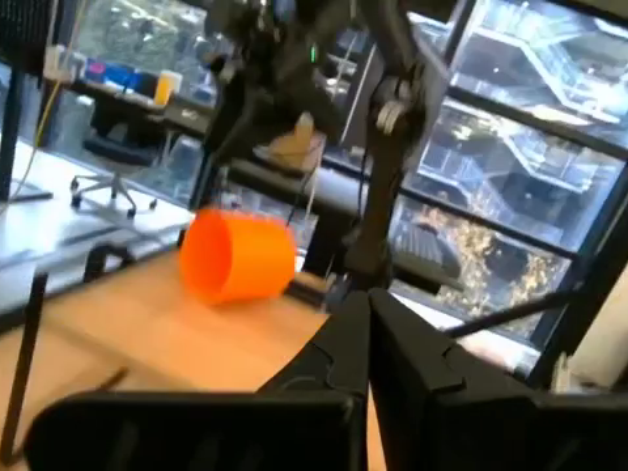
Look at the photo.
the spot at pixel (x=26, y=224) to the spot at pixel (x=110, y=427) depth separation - 2.45m.
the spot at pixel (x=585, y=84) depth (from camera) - 2.63m.
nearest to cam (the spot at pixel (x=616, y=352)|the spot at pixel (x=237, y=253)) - The spot at pixel (x=237, y=253).
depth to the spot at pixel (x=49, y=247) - 2.33m.
